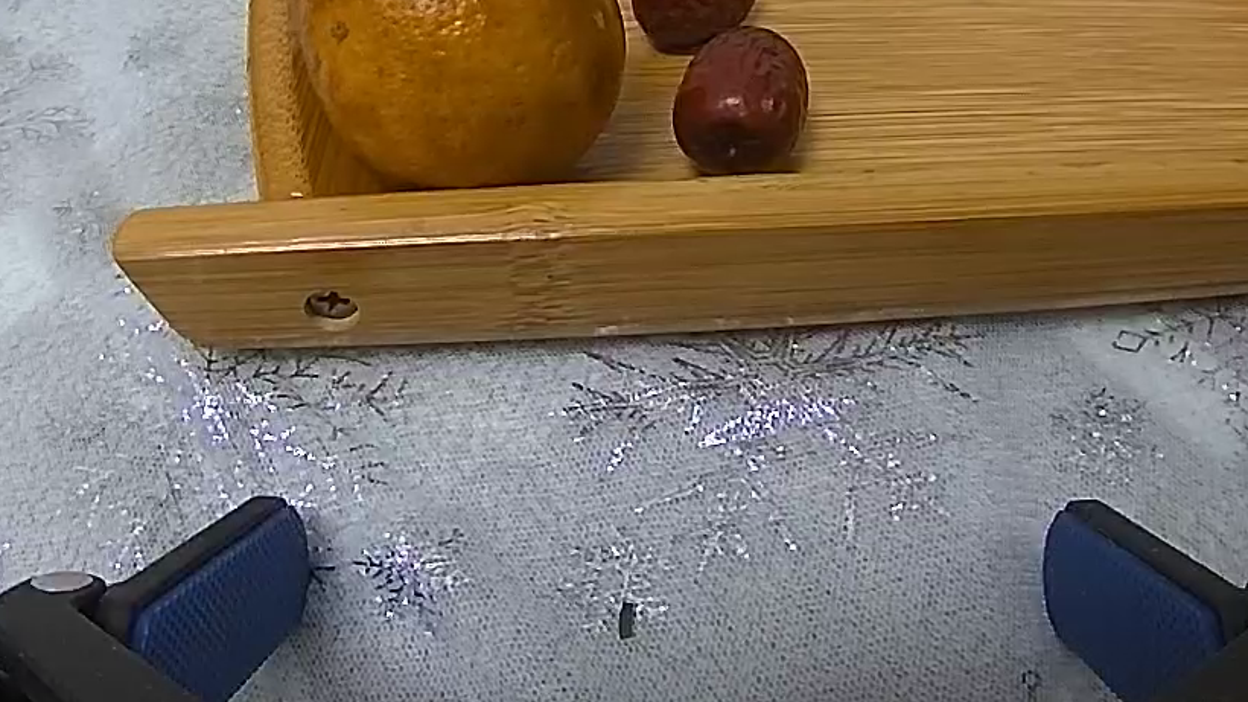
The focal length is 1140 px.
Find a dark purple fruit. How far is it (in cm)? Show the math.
Pixel: (734, 114)
Opposite edges: (676, 99), (808, 99)
Size in pixels = 808 − 676 = 132 px
True size ≈ 2.1 cm
Distance from the camera = focal length × true size / size in pixels = 1140 × 2.1 / 132 = 18.1 cm
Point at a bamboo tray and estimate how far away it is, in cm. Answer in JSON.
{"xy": [1072, 93], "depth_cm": 21.1}
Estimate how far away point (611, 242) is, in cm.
15.6
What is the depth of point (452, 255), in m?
0.155
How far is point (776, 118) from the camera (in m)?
0.178
